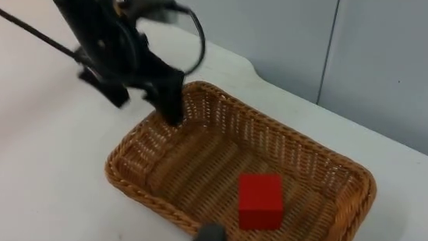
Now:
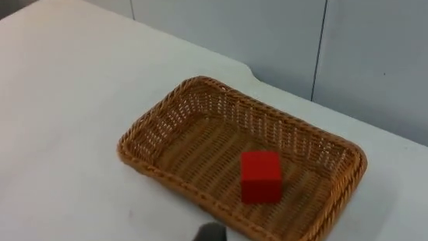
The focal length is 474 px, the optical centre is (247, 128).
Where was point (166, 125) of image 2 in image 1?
[160, 136]
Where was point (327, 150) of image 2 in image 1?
[334, 171]
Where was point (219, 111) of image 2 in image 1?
[218, 119]
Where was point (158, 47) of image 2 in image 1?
[154, 39]
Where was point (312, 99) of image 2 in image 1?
[318, 102]
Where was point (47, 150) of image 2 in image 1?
[32, 160]
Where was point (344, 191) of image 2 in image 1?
[351, 225]
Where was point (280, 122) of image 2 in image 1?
[283, 137]
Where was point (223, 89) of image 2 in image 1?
[222, 97]
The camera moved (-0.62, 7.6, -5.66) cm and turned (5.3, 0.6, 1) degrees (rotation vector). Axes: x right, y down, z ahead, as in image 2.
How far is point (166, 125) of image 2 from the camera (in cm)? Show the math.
Same point in image 1: (160, 136)
Lens distortion: small
With the camera's turn undone = (160, 136) rotated by (-5.3, -0.6, -1) degrees = (155, 182)
Shift in y = 182 − 125 = 57 px
Pixels from centre = 182 − 128 = 54 px
Depth = (focal length × move down − pixels from centre × move ahead) ÷ shift = (474 × 7.6 − 54 × (-5.66)) ÷ 57 = (3602.4 − (-305.64)) ÷ 57 = 3908.04 ÷ 57 = 68.6 cm
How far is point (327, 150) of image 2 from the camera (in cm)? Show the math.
Same point in image 1: (334, 171)
Lens distortion: small
With the camera's turn undone = (334, 171) rotated by (-5.3, -0.6, -1) degrees = (331, 214)
Shift in y = 214 − 150 = 64 px
Pixels from centre = 214 − 128 = 86 px
Depth = (focal length × move down − pixels from centre × move ahead) ÷ shift = (474 × 7.6 − 86 × (-5.66)) ÷ 64 = (3602.4 − (-486.76)) ÷ 64 = 4089.16 ÷ 64 = 63.9 cm
